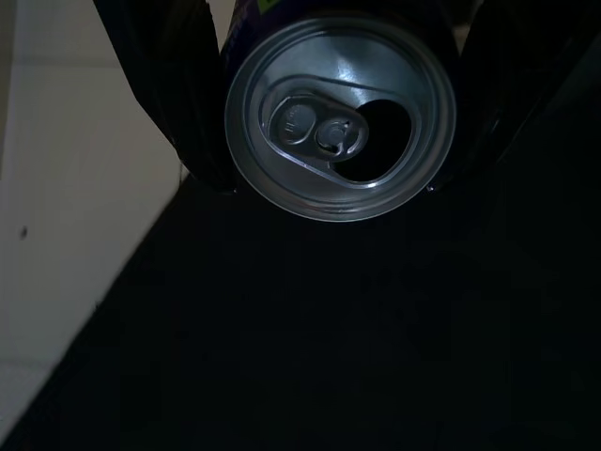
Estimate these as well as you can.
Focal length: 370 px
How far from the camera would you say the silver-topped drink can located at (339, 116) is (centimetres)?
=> 8.2
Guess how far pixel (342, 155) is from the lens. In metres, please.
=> 0.086
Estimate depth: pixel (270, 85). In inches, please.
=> 3.0
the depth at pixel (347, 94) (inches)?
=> 3.1
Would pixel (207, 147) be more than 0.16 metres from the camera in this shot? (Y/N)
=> N.
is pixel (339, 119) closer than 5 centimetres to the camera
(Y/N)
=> N.
